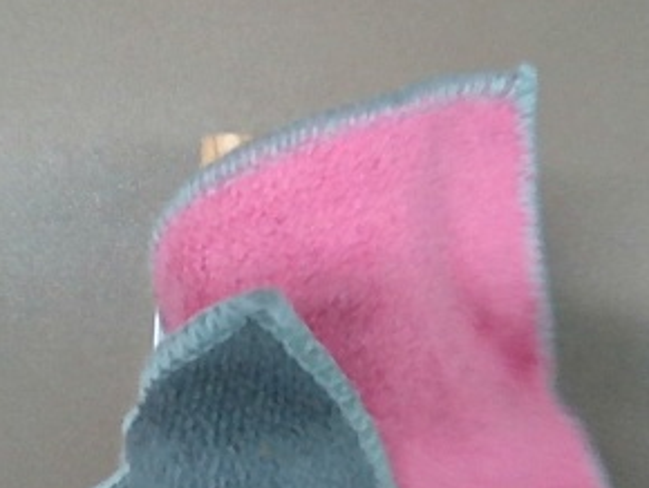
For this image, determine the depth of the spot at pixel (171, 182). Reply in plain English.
The spot at pixel (171, 182) is at a depth of 29.6 centimeters.
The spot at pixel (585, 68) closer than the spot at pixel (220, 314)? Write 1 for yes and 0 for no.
0
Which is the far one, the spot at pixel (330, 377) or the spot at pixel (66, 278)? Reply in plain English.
Between the spot at pixel (66, 278) and the spot at pixel (330, 377), the one that lies farther from the camera is the spot at pixel (66, 278).
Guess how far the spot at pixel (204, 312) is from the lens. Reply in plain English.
In this image, the depth of the spot at pixel (204, 312) is roughly 14.9 centimeters.
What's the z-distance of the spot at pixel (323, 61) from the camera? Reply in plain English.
In camera coordinates, the spot at pixel (323, 61) has a depth of 29.8 centimeters.
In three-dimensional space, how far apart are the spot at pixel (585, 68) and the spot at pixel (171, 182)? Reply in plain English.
Straight-line distance, the spot at pixel (585, 68) to the spot at pixel (171, 182): 14.3 centimeters.
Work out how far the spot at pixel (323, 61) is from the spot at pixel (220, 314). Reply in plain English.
The spot at pixel (323, 61) and the spot at pixel (220, 314) are 16.9 centimeters apart.
